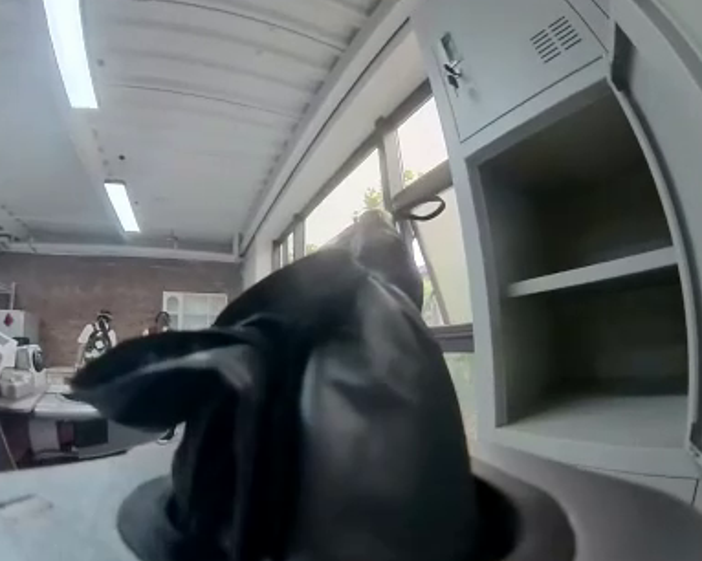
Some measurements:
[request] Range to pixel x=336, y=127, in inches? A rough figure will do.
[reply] 77
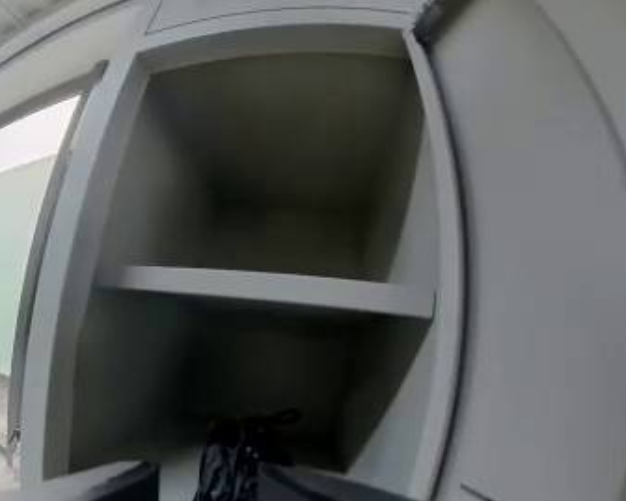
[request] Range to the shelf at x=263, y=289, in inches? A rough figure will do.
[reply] 8
